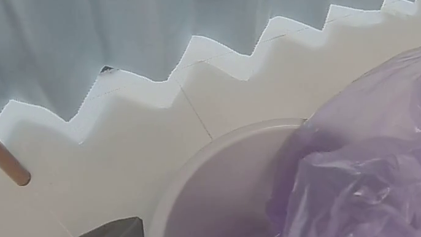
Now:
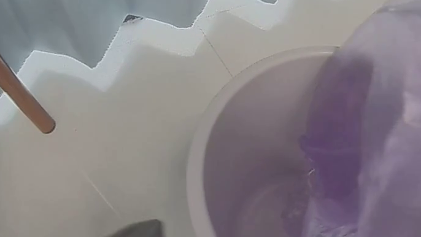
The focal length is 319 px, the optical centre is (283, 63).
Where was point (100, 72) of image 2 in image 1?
[77, 124]
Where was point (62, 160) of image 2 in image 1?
[36, 213]
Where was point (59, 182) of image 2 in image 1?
[33, 235]
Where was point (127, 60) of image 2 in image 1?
[103, 112]
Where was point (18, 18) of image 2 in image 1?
out of view
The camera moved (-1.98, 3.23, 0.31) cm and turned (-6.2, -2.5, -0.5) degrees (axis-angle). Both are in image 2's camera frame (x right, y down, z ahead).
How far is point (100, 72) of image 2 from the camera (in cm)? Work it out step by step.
In image 1: (77, 124)
Lens distortion: too large to triangulate
Estimated depth ~ 51.8 cm
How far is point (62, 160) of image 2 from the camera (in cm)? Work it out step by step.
In image 1: (36, 213)
Lens distortion: too large to triangulate
Estimated depth ~ 40.4 cm
